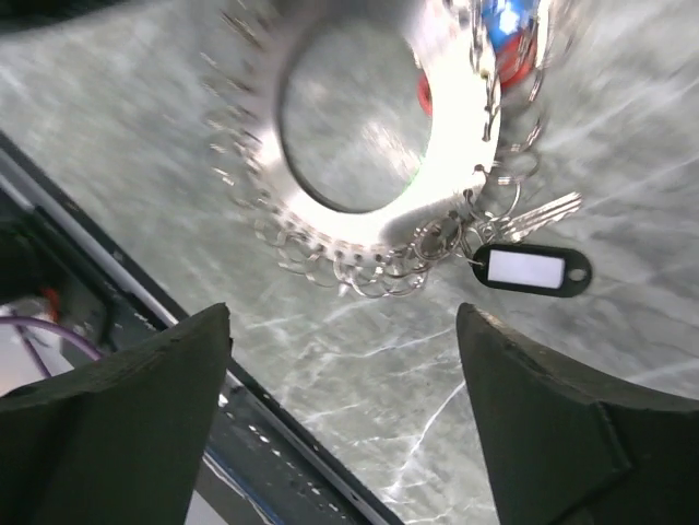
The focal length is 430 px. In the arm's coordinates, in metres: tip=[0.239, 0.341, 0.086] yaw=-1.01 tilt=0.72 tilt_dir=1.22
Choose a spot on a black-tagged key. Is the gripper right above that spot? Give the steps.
Black-tagged key: pixel (528, 268)
Going straight down, the gripper lands at: (420, 256)
Gap right in the picture ≈ 0.050 m
Gap up in the picture ≈ 0.002 m
Picture right, in the arm's axes = (cos(yaw), sin(yaw)) = (cos(-1.01), sin(-1.01)) = (0.532, -0.847)
Picture up, in the arm's axes = (-sin(yaw), cos(yaw)) = (0.847, 0.532)
Move = gap right × picture right + gap up × picture up = 0.050 × (0.532, -0.847) + 0.002 × (0.847, 0.532) = (0.028, -0.041) m
Target = tip + move = (0.239, 0.341) + (0.028, -0.041) = (0.267, 0.300) m
Length of the move = √(0.028² + (-0.041)²) = 0.050 m
Lined up (within 0.02 m)? 0.050 ≥ 0.02, so no
